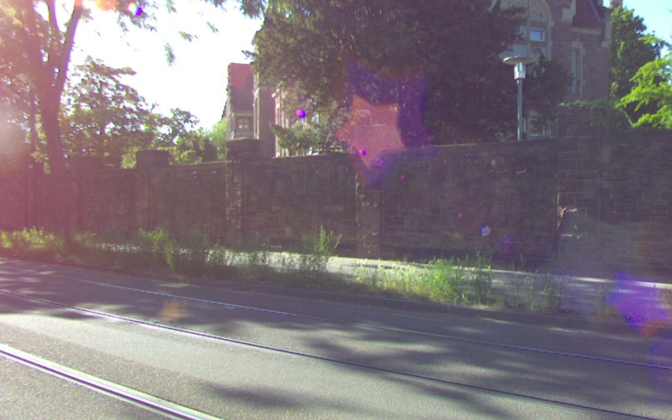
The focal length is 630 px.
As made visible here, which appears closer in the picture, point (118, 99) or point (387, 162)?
point (387, 162)

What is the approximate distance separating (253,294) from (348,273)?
1.82 meters

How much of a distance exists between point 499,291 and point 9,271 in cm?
1160

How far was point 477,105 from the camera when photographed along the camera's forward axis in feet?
58.6

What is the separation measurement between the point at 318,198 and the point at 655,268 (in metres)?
7.74

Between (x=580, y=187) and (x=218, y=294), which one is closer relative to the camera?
(x=580, y=187)

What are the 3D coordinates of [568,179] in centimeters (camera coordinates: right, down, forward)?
(387, -49, 1007)

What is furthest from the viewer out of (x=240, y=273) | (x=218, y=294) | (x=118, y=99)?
(x=118, y=99)

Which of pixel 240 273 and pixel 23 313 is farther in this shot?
pixel 240 273

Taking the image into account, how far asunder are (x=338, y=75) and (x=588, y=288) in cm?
1332

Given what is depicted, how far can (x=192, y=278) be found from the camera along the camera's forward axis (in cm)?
1194

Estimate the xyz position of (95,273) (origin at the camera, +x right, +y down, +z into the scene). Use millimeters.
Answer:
(-4949, 1283, 14072)

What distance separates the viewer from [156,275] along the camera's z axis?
12.6 meters

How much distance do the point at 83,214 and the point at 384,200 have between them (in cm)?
1412

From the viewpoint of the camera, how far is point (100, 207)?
22.5 metres

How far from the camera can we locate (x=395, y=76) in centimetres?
1740

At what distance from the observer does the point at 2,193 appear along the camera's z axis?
1145 inches

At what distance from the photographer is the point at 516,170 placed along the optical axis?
1091 centimetres

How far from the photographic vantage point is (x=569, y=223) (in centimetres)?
1007

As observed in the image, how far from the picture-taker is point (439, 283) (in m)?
8.79

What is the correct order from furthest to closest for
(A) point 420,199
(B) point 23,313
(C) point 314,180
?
(C) point 314,180
(A) point 420,199
(B) point 23,313

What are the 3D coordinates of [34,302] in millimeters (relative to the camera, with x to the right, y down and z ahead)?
(-4499, 1349, 10345)

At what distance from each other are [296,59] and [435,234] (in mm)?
8081
